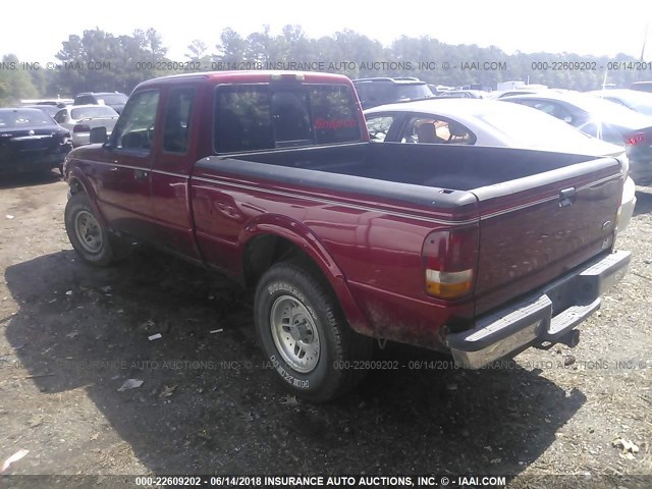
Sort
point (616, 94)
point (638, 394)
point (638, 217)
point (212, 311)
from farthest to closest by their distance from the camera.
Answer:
point (616, 94), point (638, 217), point (212, 311), point (638, 394)

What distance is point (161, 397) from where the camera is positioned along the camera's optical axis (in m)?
3.36

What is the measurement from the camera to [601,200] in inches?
127

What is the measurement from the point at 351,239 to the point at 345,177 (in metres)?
0.37

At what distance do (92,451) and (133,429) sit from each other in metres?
0.25

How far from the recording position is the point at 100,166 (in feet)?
16.6

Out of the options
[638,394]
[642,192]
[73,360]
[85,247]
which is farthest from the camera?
[642,192]

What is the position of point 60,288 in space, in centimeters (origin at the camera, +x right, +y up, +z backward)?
(-267, -45, -517)

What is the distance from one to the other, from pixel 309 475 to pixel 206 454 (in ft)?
1.94

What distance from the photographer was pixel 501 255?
2551 millimetres

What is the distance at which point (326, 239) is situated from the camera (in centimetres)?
284

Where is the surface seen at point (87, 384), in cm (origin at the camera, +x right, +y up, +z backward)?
(-164, -96, -354)

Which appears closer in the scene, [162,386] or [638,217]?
[162,386]

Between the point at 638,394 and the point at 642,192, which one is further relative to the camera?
the point at 642,192

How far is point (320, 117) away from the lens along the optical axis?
4594 millimetres

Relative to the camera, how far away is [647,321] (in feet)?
13.7

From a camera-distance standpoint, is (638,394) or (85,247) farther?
(85,247)

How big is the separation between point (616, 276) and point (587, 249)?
298mm

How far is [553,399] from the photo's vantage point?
324cm

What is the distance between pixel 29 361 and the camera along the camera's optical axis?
385 cm

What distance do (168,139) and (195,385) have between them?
199 cm

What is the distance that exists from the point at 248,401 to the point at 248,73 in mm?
2526

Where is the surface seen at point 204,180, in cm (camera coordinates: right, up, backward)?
(-88, 46, -371)
